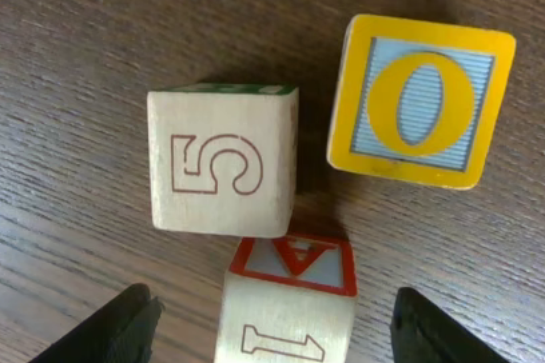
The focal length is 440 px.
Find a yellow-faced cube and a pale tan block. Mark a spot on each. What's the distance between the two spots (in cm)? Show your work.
Yellow-faced cube: pixel (424, 72), depth ~ 8.3 cm
Pale tan block: pixel (222, 124), depth ~ 9.1 cm
Difference in the image plane ~ 4.1 cm
Depth difference = 9.1 - 8.3 = 0.8 cm
Distance = sqrt(difference in the image plane**2 + depth difference**2) = sqrt(4.1**2 + 0.8**2) = 4.2 cm
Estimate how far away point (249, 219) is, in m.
0.09
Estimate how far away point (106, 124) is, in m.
0.13
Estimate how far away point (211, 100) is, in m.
0.09
